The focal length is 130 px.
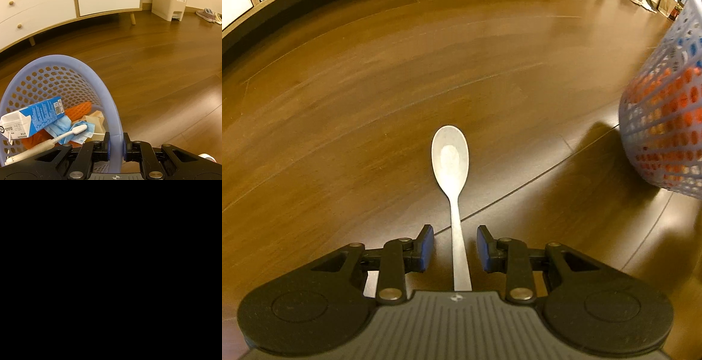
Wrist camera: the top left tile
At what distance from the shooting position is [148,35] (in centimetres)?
73.4

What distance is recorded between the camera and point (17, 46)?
704mm

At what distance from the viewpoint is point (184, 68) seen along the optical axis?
21.77 inches

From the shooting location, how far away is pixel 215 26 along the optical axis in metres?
1.077

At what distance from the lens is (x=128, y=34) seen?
2.386ft

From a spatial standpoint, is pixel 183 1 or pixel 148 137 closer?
pixel 148 137

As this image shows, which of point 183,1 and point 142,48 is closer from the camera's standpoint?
point 142,48

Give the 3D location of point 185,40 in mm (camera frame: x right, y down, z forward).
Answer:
(485, -340, 734)

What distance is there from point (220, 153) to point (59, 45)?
88.2 centimetres

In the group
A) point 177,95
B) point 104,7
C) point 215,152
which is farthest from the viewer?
point 104,7

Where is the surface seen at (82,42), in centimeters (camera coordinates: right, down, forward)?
(-15.2, -25.5, 66.5)

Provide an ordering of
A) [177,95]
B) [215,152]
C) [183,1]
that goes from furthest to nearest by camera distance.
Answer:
[183,1] → [177,95] → [215,152]

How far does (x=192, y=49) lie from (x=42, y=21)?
33.61 inches

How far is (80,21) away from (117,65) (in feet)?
1.783

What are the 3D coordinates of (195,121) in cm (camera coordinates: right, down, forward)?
(29.1, 10.4, 38.1)

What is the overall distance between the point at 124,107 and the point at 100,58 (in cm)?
27.1

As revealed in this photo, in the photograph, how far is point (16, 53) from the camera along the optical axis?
654 millimetres

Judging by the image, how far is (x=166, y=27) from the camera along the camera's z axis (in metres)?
0.830

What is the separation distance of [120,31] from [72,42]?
0.291 m

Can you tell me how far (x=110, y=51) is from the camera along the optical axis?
2.013 feet

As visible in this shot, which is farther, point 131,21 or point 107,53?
point 131,21

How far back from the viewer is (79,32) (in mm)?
742

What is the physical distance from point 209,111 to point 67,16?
789 mm
